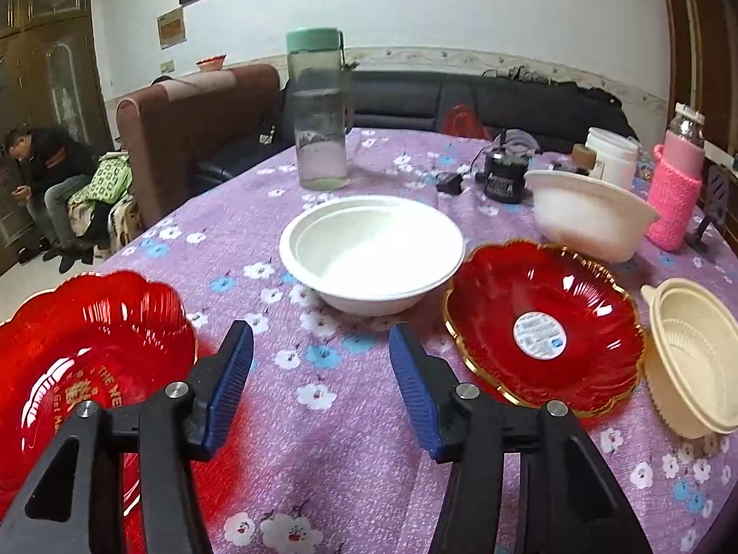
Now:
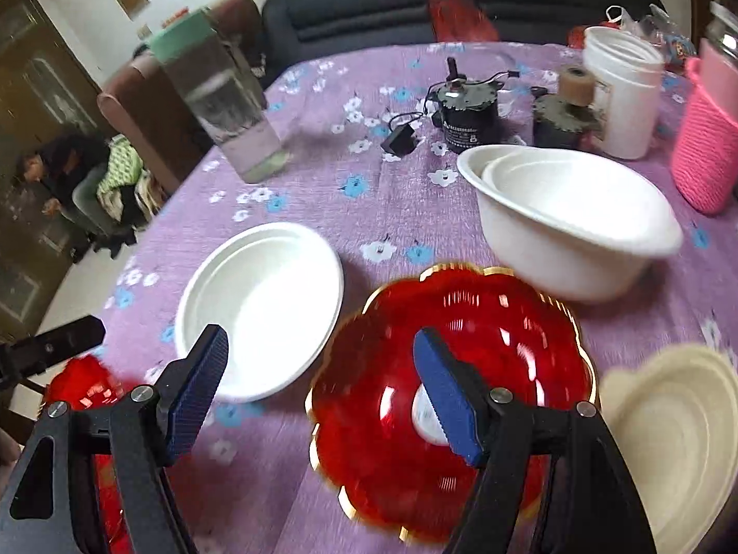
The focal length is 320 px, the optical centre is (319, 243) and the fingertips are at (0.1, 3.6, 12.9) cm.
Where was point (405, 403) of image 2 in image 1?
[505, 327]
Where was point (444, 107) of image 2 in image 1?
[492, 162]
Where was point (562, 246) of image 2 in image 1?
[605, 205]
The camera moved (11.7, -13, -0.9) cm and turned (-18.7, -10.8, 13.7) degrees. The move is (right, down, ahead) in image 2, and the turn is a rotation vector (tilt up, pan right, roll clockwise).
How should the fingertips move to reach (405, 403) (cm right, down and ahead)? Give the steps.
Same point in image 1: (505, 327)
Lens distortion: significant, but it mostly cancels in the depth
Corrected for the turn = (505, 327) rotated by (18.7, 10.8, -13.7) degrees = (598, 165)
Shift in y = 165 - 403 = -238 px
Pixels from centre = 165 - 243 = -78 px
Depth = (focal length * move down - pixels from centre * move ahead) / shift = (320 * (-13) - (-78) * (-0.9)) / (-238) = (-4160 - 70.2) / (-238) = -4230.2 / (-238) = 17.8 cm
Right of the camera ~ 5.4 cm
Down from the camera ~ 10.0 cm
From the fingertips = (right, down, depth) - fingertips = (5.4, 10.0, 17.8) - (0.1, 3.6, 12.9) = (5.3, 6.4, 4.9) cm
Is that point where the fingertips would close? no
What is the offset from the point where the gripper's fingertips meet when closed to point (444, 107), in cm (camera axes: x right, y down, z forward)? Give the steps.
Same point in image 1: (492, 162)
Lens distortion: too large to triangulate
Depth by eye ~ 25.1 cm
Right of the camera ~ 11.1 cm
Down from the camera ~ -12.2 cm
From the fingertips = (right, down, depth) - fingertips = (11.1, -12.2, 25.1) - (0.1, 3.6, 12.9) = (11.0, -15.8, 12.2) cm
Is that point where the fingertips would close? no
